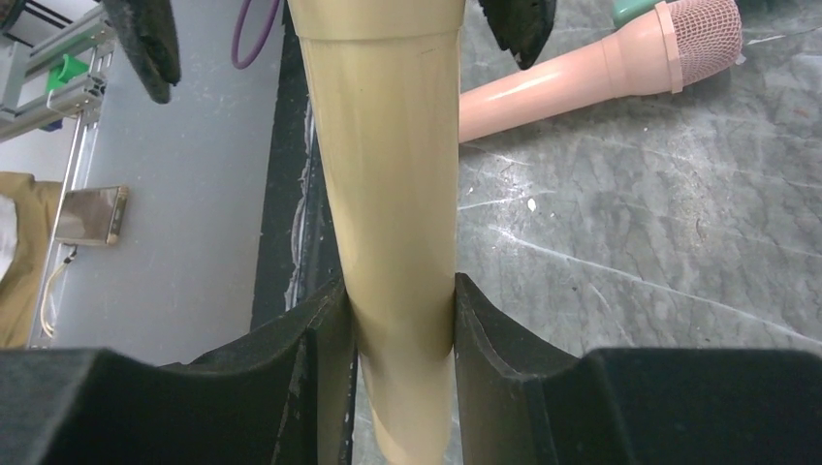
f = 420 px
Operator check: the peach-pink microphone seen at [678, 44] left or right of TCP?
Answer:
right
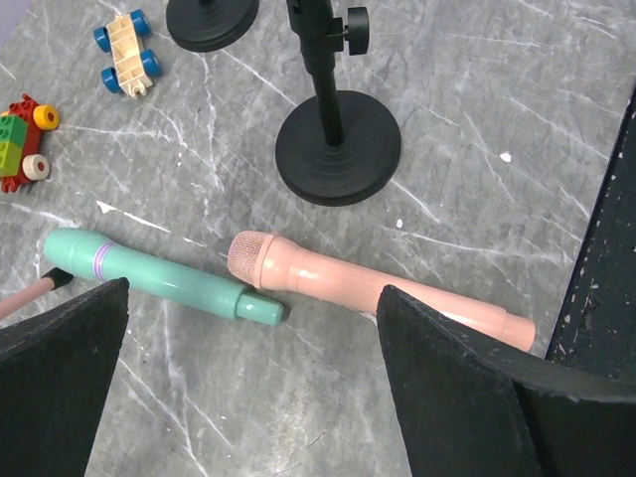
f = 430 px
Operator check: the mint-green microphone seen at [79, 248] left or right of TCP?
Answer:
left
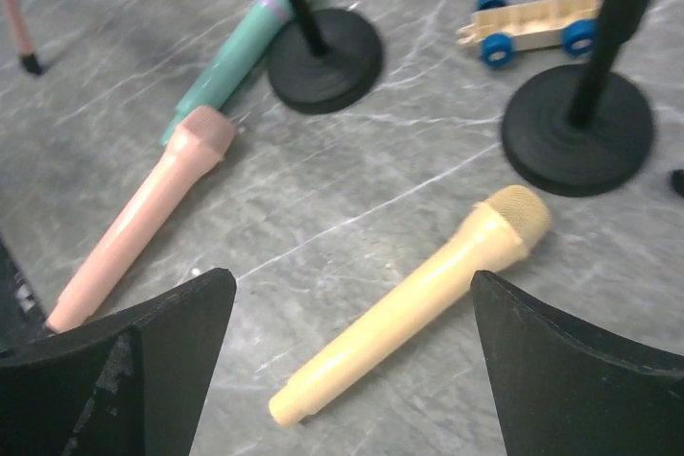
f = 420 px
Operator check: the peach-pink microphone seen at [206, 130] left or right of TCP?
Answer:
left
